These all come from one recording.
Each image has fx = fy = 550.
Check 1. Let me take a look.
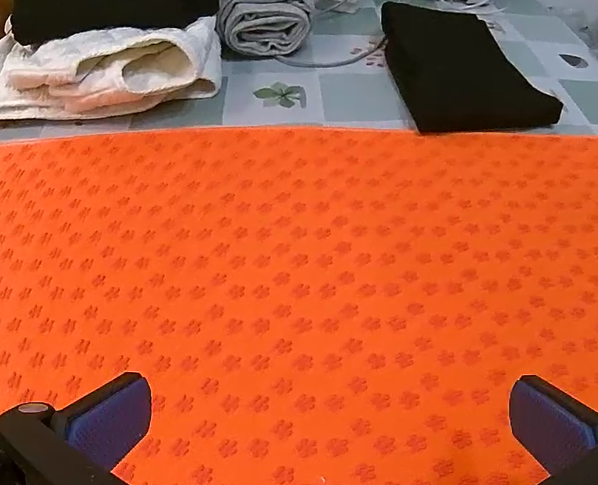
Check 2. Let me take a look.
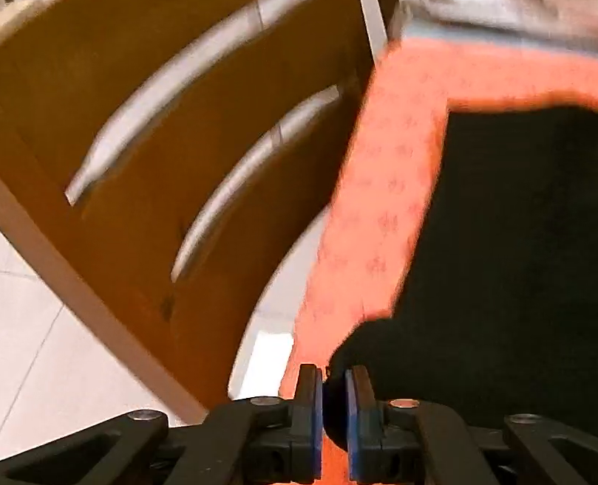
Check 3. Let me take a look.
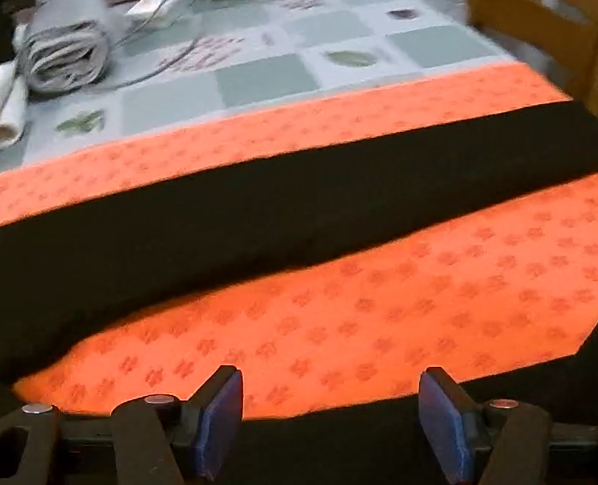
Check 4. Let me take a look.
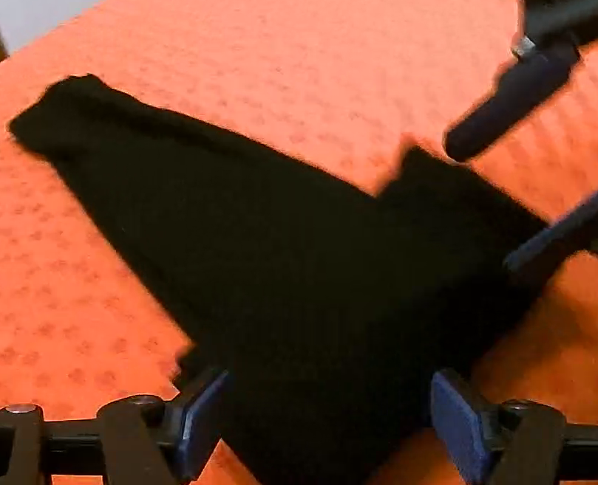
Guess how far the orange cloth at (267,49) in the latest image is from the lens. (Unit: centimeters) About 47.4 cm.
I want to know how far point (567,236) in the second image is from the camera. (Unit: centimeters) About 23.9 cm.
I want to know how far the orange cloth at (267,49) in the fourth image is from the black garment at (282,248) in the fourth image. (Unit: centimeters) 25.8 cm
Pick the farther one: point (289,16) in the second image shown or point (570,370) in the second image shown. It would be point (289,16) in the second image shown.
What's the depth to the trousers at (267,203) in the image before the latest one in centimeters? I'd estimate 37.0 cm.
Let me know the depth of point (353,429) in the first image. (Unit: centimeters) About 30.8 cm from the camera.
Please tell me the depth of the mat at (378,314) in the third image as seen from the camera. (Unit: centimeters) 30.1 cm.
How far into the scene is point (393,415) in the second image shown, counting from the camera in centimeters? 10.2 cm, roughly.
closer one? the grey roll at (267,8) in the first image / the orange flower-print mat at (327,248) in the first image Looks like the orange flower-print mat.
